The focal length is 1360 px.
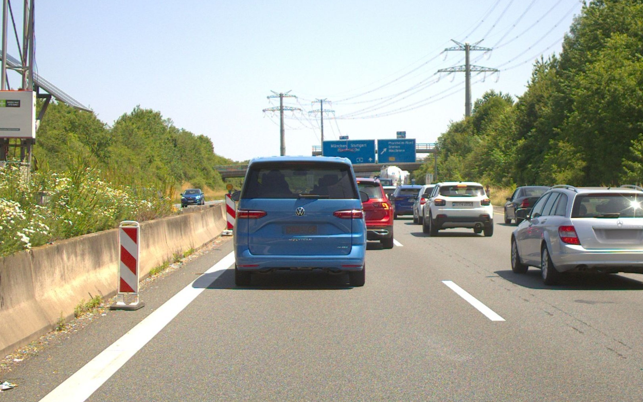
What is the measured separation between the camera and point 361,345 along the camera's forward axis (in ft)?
41.4

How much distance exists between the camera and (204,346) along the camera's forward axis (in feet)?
40.9

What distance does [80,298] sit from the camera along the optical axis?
1495cm

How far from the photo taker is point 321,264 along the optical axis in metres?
18.8

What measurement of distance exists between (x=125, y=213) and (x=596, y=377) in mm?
10603

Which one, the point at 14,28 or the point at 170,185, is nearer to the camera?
the point at 14,28

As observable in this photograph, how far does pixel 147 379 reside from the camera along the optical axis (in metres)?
10.3

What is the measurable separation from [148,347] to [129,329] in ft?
5.05

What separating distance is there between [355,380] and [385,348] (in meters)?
2.05

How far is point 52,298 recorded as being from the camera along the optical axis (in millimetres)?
13805

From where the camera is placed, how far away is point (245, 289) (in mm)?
19158

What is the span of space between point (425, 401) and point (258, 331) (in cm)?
443

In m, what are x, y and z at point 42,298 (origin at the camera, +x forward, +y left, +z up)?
(13.33, 2.72, -0.95)

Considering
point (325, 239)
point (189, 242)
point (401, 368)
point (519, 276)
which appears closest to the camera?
point (401, 368)

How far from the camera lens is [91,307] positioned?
15.0m

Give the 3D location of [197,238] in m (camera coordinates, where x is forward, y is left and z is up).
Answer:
(28.80, 2.62, -0.79)

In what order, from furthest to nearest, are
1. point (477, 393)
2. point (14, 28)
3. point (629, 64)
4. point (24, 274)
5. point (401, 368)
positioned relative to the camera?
point (629, 64)
point (14, 28)
point (24, 274)
point (401, 368)
point (477, 393)

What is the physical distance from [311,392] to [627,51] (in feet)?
222

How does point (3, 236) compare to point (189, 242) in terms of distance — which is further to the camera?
point (189, 242)

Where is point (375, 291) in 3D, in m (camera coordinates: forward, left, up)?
(19.16, -0.76, -1.26)

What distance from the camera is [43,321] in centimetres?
1293

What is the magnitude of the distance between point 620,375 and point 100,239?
773cm

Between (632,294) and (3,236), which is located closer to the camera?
(3,236)
